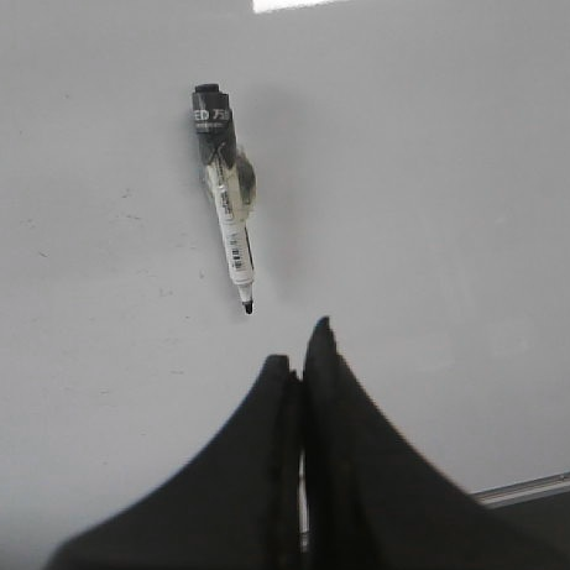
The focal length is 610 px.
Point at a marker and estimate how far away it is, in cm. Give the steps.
Pixel: (228, 174)
Endpoints: (203, 84), (253, 264)
Apparent span = sqrt((253 - 203)^2 + (264 - 84)^2) = 187 px
Physical span ≈ 10.3 cm
Distance from the camera = focal length * physical span / apparent span = 610 * 10.3 / 187 = 33.6 cm
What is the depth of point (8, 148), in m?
0.34
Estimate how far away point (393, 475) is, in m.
0.07
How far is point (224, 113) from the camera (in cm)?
31.5
